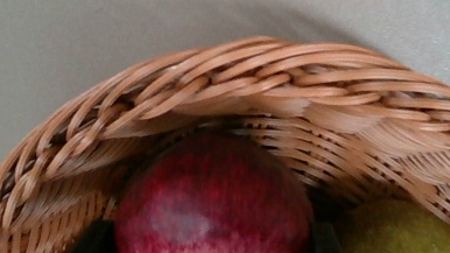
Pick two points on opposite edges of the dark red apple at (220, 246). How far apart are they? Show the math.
Actual span ≈ 5.9 cm
Edges: (115, 246), (309, 246)
Span in the image = 309 − 115 = 194 px
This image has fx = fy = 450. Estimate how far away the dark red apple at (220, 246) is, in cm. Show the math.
Depth = focal length × actual span / span in the image = 450 × 5.9 / 194 = 13.7 cm
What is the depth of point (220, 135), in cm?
15.8
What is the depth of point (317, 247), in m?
0.14
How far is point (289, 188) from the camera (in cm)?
14.7
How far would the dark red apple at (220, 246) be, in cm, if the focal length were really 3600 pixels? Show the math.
Depth = focal length × actual span / span in the image = 3600 × 5.9 / 194 = 109.5 cm
